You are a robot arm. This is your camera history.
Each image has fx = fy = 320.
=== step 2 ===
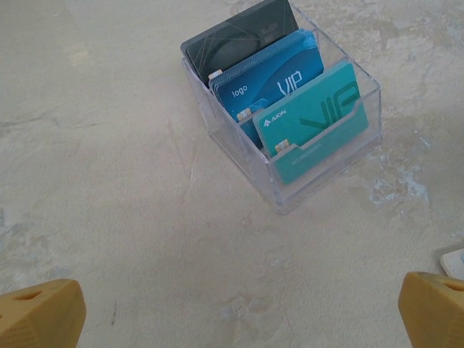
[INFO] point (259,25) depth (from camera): 0.233 m
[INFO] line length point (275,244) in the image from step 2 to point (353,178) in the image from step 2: 0.078 m
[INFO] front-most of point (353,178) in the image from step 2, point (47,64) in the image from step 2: Point (353,178) in the image from step 2
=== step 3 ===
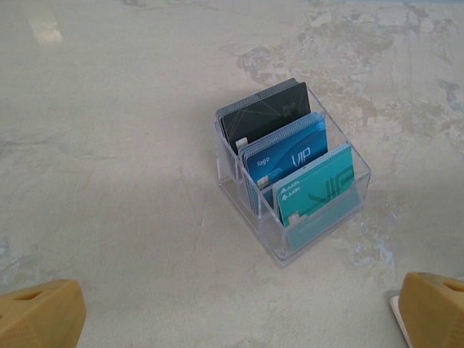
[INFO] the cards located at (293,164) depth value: 0.271 m
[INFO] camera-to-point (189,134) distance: 0.327 m
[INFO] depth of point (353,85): 0.398 m
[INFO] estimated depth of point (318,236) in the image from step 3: 0.274 m
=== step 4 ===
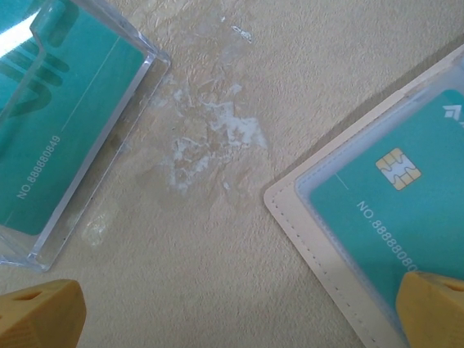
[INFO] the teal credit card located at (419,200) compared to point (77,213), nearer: The teal credit card located at (419,200)
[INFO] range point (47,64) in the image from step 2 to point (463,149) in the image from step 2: 0.404 m
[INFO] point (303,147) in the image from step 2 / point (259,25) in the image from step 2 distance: 0.098 m
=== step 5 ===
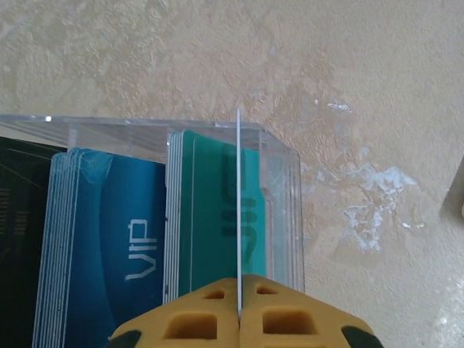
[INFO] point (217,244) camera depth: 0.115 m
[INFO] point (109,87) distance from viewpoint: 0.176 m
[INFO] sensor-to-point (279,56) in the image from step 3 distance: 0.409 m
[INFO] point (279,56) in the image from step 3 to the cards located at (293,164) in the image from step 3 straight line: 0.199 m
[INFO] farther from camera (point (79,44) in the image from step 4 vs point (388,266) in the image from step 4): Point (79,44) in the image from step 4
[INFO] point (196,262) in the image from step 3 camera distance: 0.261 m
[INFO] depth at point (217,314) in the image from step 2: 0.200 m
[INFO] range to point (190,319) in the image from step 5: 0.072 m
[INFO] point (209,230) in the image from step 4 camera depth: 0.119 m
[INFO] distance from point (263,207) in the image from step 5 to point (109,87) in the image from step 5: 0.110 m
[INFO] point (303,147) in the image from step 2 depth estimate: 0.210 m
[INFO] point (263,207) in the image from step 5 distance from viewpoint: 0.134 m
